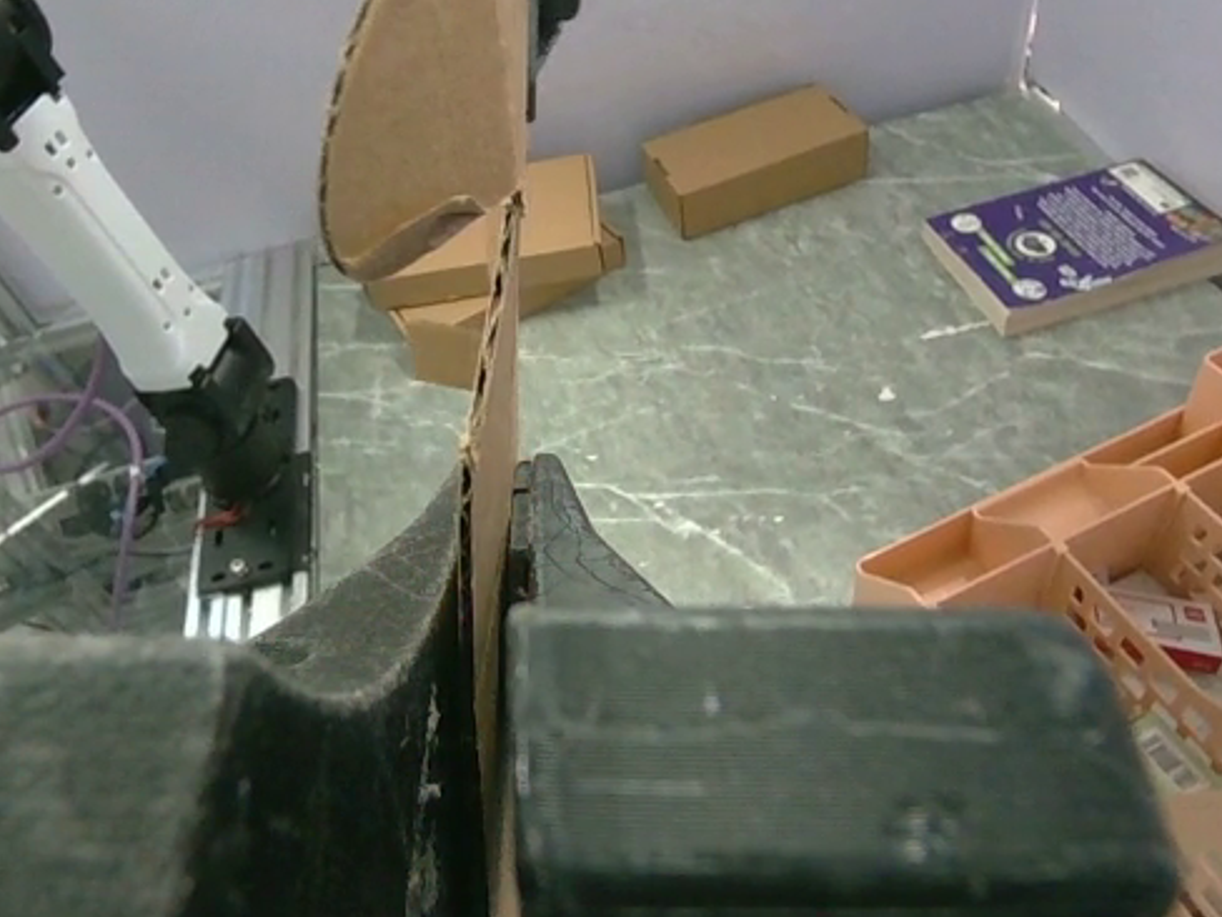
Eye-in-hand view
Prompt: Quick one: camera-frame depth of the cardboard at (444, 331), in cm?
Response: About 82.0 cm.

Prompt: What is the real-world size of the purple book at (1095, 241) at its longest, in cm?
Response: About 20.4 cm.

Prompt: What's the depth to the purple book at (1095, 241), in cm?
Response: About 76.5 cm.

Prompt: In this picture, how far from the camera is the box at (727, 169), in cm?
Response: About 86.3 cm.

